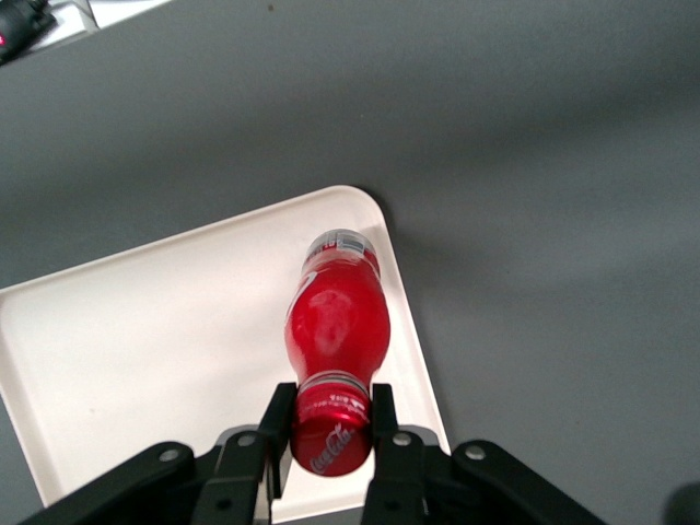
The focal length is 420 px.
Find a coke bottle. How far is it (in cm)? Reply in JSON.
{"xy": [336, 361], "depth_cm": 16.1}
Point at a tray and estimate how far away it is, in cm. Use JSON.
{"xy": [131, 350], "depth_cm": 36.9}
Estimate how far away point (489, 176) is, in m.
0.32
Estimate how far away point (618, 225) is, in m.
0.32
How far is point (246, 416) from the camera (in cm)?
36.8
